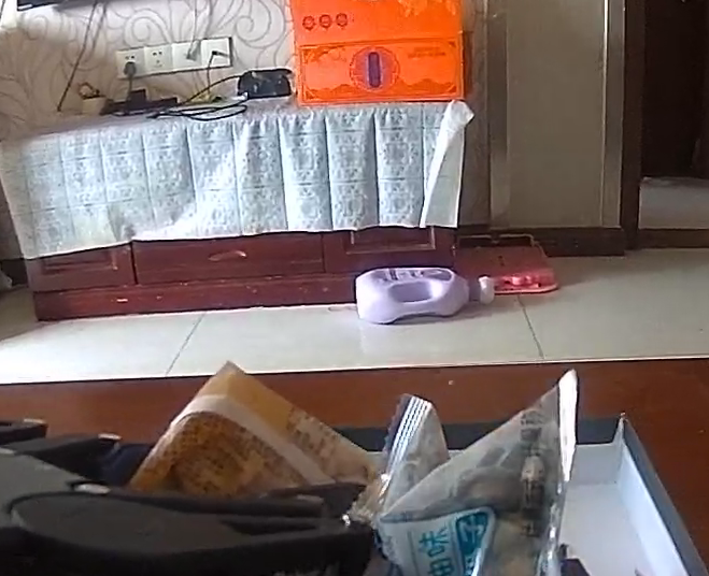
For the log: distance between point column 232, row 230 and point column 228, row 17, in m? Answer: 0.703 m
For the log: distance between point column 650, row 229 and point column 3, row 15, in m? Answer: 2.219 m
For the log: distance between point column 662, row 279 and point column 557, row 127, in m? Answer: 0.545 m
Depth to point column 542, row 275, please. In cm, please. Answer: 205.8 cm
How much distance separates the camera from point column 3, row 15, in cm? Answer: 229.7 cm
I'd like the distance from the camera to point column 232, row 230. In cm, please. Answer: 201.7 cm
